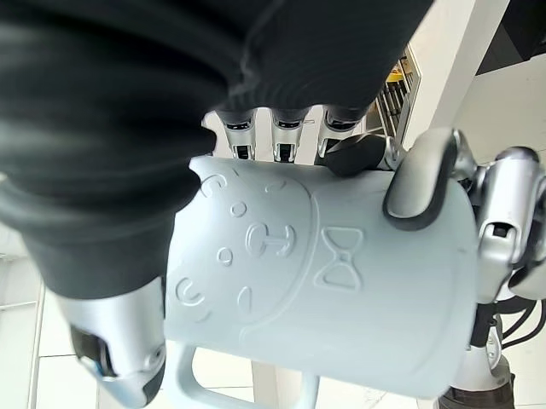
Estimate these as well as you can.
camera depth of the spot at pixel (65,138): 0.043 meters.
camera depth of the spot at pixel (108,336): 0.074 meters.
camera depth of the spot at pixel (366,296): 0.112 meters.
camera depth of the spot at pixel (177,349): 0.146 meters.
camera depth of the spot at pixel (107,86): 0.042 meters.
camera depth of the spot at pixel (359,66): 0.069 meters.
